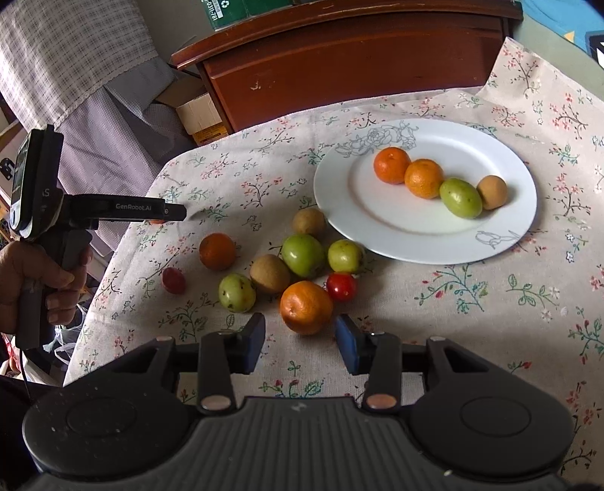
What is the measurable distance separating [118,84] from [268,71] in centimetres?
34.4

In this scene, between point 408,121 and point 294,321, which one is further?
point 408,121

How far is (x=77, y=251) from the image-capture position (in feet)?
0.66

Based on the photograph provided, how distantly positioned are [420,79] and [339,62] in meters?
0.12

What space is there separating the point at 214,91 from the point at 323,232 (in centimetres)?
30.5

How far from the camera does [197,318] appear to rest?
0.689 feet

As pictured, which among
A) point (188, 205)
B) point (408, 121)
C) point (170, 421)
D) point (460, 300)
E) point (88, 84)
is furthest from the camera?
point (88, 84)

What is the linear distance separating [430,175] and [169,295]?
0.24 meters

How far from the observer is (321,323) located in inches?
6.43

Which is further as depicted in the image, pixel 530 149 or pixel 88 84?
pixel 88 84

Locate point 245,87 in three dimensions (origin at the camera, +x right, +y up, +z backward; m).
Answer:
(-0.076, 0.237, -0.343)

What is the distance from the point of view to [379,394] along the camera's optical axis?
6.1 centimetres

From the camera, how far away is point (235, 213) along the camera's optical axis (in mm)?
285

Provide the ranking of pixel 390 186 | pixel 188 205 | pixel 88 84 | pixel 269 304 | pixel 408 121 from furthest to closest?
pixel 88 84, pixel 188 205, pixel 408 121, pixel 390 186, pixel 269 304

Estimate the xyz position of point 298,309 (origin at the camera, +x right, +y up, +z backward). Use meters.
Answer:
(0.000, -0.033, -0.164)

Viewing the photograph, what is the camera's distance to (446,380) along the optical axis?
6.0 cm

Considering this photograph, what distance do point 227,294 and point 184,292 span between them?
0.238ft

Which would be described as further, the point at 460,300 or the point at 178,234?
the point at 178,234

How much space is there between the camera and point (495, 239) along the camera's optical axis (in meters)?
0.16

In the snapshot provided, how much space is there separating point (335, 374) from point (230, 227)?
0.18 metres

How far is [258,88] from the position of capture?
0.34 metres

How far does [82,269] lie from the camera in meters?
0.21

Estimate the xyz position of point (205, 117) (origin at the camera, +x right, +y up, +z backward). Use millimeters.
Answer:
(-191, 278, -502)
